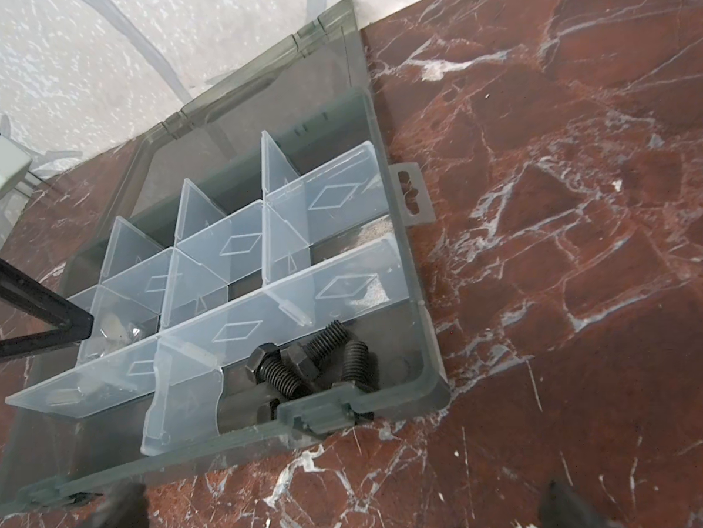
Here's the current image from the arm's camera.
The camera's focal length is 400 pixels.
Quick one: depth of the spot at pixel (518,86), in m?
Estimated at 0.271m.

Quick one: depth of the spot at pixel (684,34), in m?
Estimated at 0.233m.

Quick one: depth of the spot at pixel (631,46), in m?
Estimated at 0.246m.

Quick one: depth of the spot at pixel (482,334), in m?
Estimated at 0.204m.

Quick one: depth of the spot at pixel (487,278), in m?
Estimated at 0.217m.

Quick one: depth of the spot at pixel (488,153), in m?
Estimated at 0.256m.

